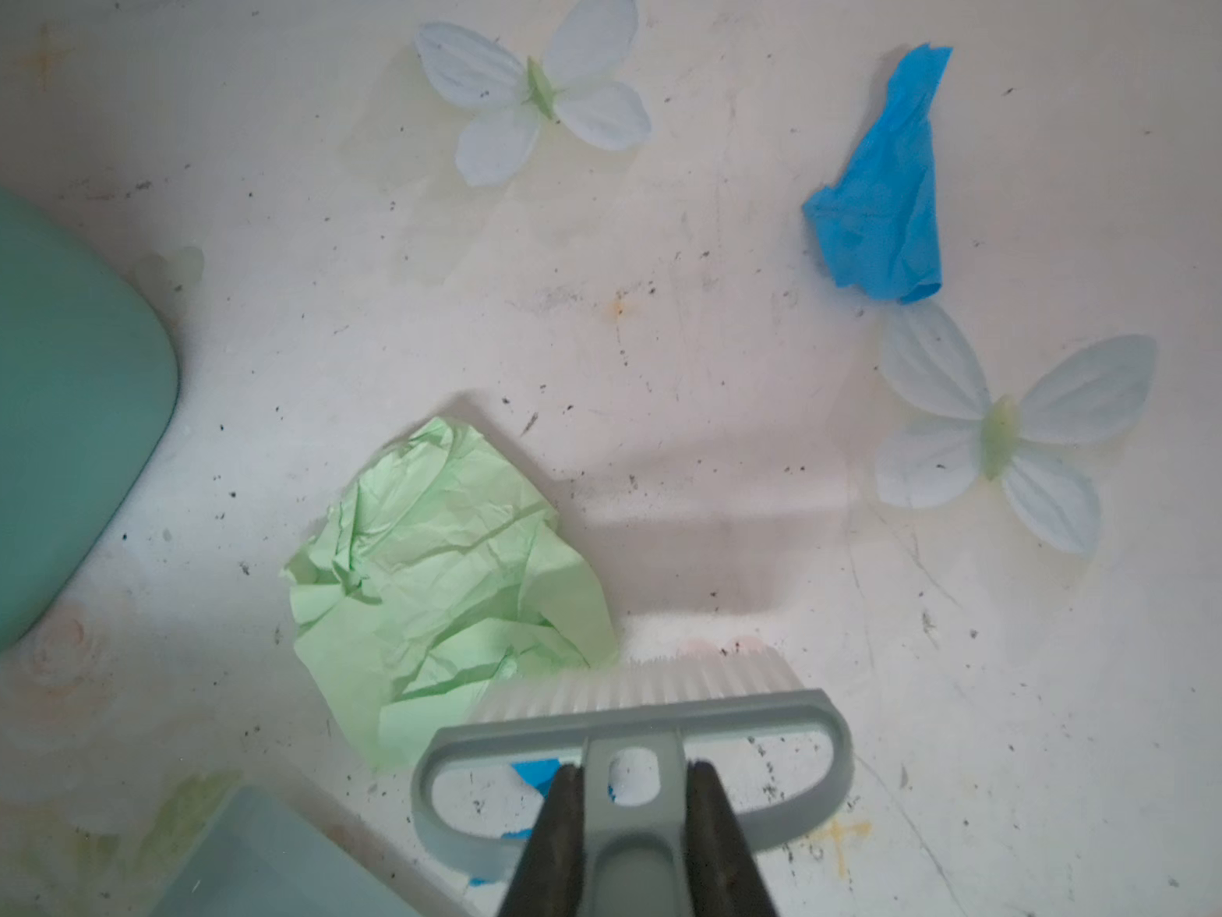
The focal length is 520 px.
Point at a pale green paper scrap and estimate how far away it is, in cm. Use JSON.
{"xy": [437, 583], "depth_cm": 20.1}
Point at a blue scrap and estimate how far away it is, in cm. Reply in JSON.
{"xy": [883, 211], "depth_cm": 21.1}
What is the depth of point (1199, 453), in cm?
20.0
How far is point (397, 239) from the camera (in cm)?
23.4
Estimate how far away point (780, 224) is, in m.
0.222
